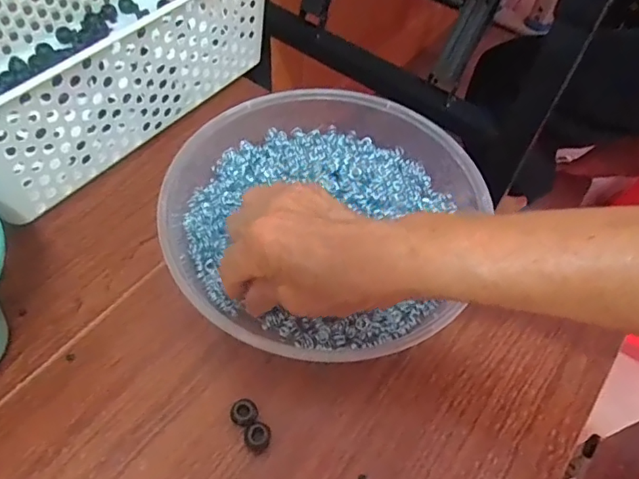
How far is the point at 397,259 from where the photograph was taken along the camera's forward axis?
260 millimetres

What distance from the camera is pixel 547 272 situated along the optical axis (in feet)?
0.788

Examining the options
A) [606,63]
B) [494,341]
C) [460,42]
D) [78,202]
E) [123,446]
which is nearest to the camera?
[123,446]

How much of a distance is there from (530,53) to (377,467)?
355mm

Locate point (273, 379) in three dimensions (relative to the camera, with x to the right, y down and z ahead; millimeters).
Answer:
(-28, 87, 322)

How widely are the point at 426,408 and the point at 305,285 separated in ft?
0.403

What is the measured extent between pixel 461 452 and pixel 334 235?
0.157m

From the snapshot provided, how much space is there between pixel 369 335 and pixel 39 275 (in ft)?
0.755

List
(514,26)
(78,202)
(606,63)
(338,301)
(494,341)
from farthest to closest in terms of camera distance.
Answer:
(606,63) > (514,26) > (78,202) > (494,341) > (338,301)

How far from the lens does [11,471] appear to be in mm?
291

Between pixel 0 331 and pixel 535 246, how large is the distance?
308mm

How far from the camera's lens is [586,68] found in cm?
72.5

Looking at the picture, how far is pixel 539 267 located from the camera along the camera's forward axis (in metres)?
0.243

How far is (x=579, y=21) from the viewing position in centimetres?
39.3

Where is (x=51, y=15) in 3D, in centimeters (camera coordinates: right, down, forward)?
(-26.1, -21.9, 50.7)

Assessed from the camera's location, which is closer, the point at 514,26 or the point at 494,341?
the point at 494,341

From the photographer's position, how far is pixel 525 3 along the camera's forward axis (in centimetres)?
43.3

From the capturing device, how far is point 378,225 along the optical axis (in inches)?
10.79

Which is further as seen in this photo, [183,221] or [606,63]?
[606,63]

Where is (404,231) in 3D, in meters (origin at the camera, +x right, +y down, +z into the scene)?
(0.044, -0.004, 0.270)

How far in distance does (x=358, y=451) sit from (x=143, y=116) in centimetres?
29.8

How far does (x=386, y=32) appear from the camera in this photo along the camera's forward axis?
3.724 feet
